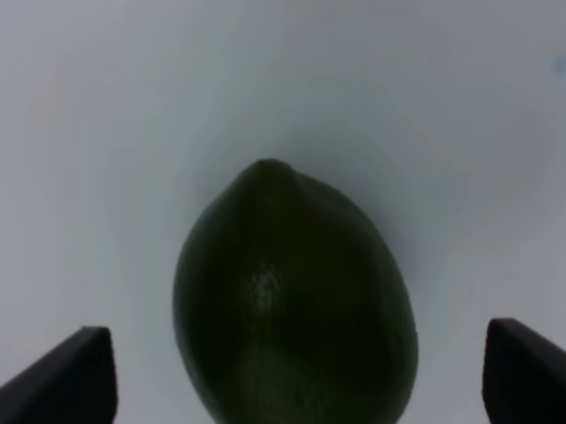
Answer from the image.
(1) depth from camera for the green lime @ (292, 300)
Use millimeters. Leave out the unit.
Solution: 118
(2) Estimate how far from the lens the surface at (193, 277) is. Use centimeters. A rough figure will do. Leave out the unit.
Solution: 13
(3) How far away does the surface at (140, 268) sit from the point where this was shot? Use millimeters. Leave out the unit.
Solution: 177
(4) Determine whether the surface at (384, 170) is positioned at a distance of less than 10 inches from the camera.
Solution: yes
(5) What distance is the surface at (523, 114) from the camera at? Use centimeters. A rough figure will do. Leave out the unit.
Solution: 17
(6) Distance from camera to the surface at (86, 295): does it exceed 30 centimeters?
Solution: no
